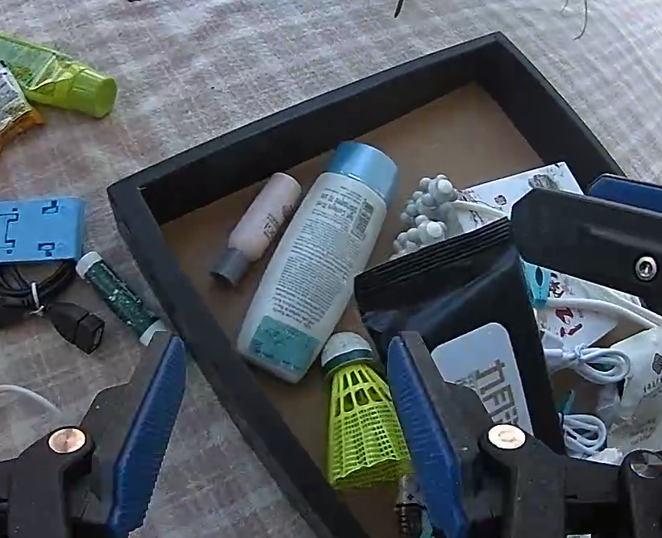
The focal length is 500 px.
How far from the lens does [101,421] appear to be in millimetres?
84

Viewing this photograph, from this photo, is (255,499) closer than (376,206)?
Yes

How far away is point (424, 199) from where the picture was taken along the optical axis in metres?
0.263

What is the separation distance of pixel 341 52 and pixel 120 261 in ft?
0.758

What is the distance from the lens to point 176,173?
0.230 m

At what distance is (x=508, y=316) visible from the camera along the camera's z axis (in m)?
0.199

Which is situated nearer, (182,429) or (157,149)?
(182,429)

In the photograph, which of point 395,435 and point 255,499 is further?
point 255,499

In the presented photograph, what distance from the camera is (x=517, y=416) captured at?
0.648 ft

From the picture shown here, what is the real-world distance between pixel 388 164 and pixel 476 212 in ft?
0.196

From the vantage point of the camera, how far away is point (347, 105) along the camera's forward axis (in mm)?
283

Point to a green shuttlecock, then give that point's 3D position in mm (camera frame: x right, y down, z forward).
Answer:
(364,419), at (15, 66, 210)

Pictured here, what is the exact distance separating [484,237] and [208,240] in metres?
0.147

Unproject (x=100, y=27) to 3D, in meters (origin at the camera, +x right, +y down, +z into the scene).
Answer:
(-0.168, -0.175, 0.303)

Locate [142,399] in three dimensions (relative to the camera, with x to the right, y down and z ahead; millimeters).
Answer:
(-37, 27, 91)

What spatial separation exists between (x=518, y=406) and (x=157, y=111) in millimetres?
264

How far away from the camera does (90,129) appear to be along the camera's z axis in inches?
10.70

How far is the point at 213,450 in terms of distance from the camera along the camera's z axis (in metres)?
0.230
